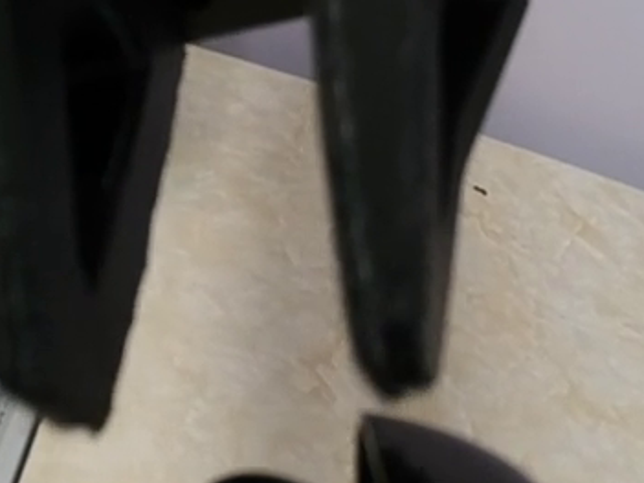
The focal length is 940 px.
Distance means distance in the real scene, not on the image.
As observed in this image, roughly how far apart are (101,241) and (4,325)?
0.024 m

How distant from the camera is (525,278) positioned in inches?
22.60

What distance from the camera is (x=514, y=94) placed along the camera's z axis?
0.754 metres

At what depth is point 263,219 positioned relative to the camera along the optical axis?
1.745 feet

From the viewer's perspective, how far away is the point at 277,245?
0.516m

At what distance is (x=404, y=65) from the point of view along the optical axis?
0.076 metres

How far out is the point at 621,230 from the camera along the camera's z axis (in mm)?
671

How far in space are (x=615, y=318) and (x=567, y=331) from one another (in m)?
0.048

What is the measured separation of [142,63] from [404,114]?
0.204ft

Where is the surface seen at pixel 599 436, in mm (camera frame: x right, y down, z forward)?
(145, 100, 475)

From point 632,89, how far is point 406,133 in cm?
72.5

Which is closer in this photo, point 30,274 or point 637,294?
point 30,274

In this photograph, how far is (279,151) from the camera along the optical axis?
1.968 ft

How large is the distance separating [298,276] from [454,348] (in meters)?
0.091

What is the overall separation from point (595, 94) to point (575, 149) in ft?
0.172

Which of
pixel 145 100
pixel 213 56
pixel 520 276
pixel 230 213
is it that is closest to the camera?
pixel 145 100

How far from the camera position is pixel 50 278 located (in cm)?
8.5

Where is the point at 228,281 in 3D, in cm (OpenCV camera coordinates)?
(-4.8, 2.1, 47.5)

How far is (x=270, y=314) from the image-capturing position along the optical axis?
18.31 inches

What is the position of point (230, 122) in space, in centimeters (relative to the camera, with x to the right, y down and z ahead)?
(-6.0, -7.8, 60.9)

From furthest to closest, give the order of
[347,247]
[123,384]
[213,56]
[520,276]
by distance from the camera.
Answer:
[213,56] > [520,276] > [123,384] > [347,247]

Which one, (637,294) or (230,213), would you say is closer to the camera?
(230,213)

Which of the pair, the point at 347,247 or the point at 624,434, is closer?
the point at 347,247
